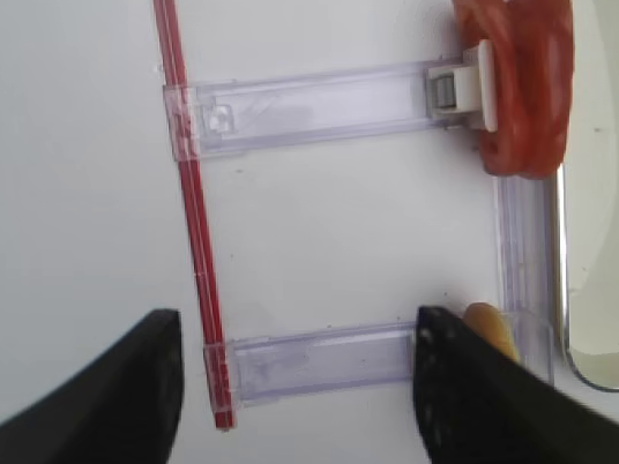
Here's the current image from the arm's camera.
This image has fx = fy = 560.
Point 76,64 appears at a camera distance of 28.0 centimetres.
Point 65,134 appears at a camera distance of 28.7 centimetres.
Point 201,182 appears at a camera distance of 29.6 centimetres.
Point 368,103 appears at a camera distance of 29.1 centimetres.
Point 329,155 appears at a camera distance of 29.6 centimetres.
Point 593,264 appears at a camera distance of 31.5 centimetres.
